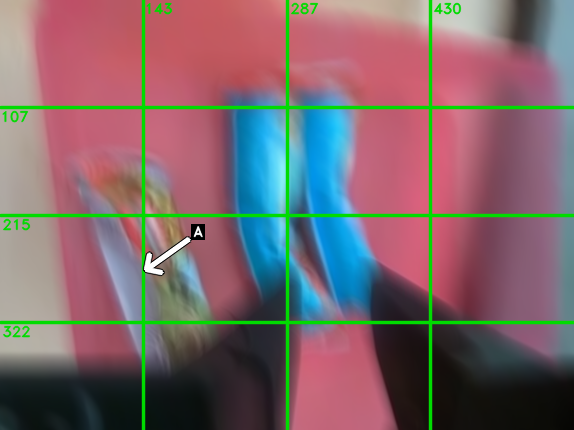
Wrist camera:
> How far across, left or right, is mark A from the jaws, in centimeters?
7.1cm left
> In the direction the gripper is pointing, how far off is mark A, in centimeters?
around 4.5cm
